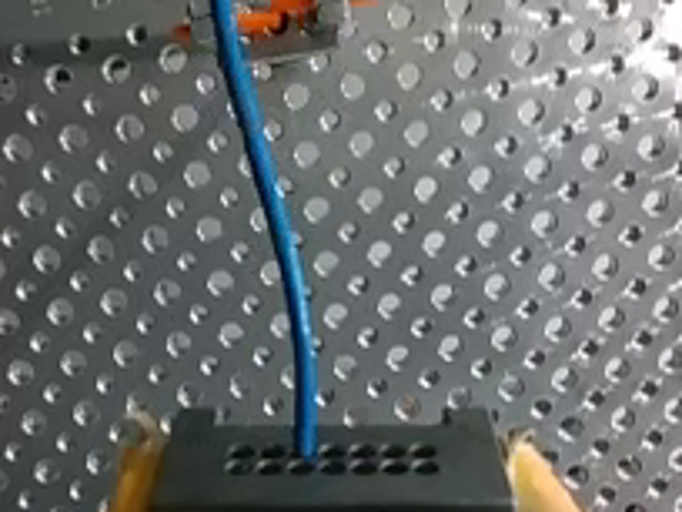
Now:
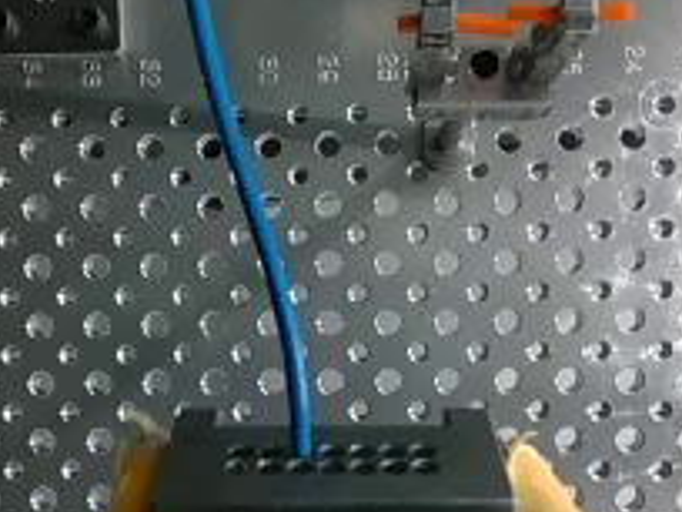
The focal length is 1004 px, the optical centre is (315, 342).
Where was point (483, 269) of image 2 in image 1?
[338, 151]
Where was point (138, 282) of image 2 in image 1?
[21, 222]
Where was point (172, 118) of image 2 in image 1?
[15, 57]
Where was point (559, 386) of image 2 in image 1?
[428, 249]
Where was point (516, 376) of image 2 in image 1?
[387, 247]
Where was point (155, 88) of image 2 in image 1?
out of view
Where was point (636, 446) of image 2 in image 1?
[504, 291]
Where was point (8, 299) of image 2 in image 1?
out of view
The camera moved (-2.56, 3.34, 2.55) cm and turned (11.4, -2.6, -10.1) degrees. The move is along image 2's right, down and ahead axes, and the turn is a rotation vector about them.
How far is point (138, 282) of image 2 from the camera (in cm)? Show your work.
In image 1: (21, 222)
Lens distortion: small
Corrected for the turn = (21, 222) rotated by (-11.4, 2.6, 10.1) degrees = (80, 377)
Parallax in y = 377 - 282 = 95 px
Pixels from centre = 377 - 342 = 35 px
Depth = (focal length * move down - pixels from centre * move ahead) / parallax = (1004 * 3.34 - 35 * 2.55) / 95 = (3353.36 - 89.25) / 95 = 3264.11 / 95 = 34.4 cm
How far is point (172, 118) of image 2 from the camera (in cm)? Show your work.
In image 1: (15, 57)
Lens distortion: small
Corrected for the turn = (15, 57) rotated by (-11.4, 2.6, 10.1) degrees = (109, 224)
Parallax in y = 224 - 118 = 106 px
Pixels from centre = 224 - 342 = -118 px
Depth = (focal length * move down - pixels from centre * move ahead) / parallax = (1004 * 3.34 - (-118) * 2.55) / 106 = (3353.36 - (-300.9)) / 106 = 3654.26 / 106 = 34.5 cm
